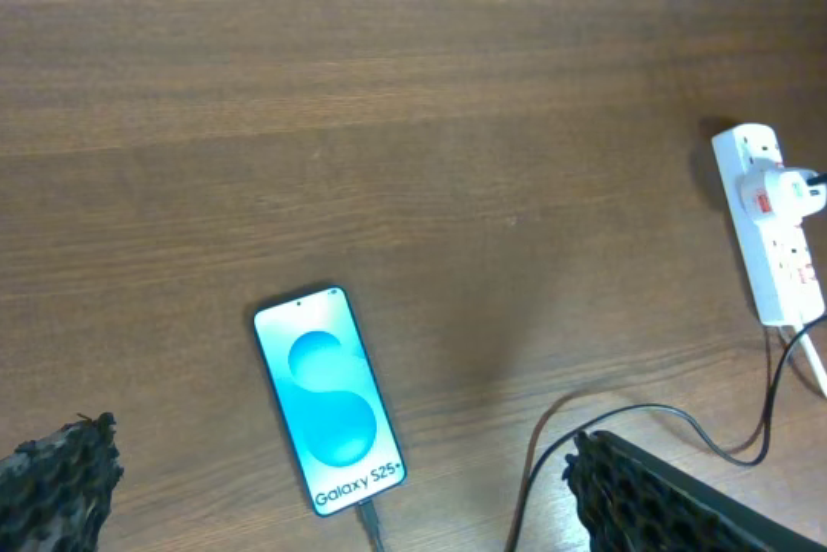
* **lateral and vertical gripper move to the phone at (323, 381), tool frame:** 21 mm left, then 161 mm down
